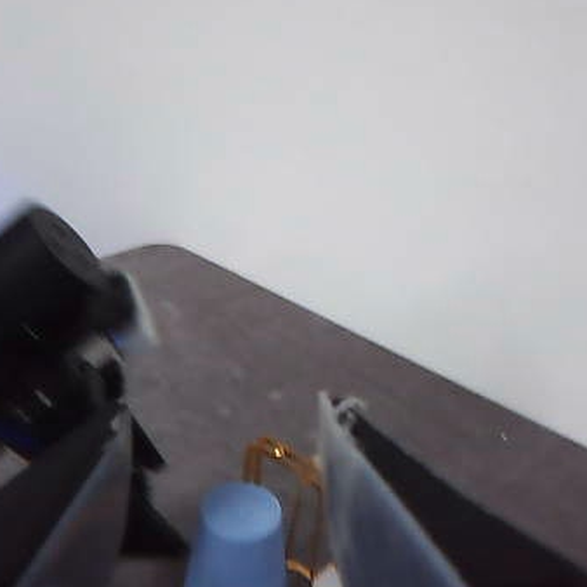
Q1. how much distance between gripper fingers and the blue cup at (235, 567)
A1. 42.0 cm

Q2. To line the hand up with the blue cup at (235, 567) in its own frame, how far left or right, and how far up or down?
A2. 0.2 cm to the left, then 29.8 cm down

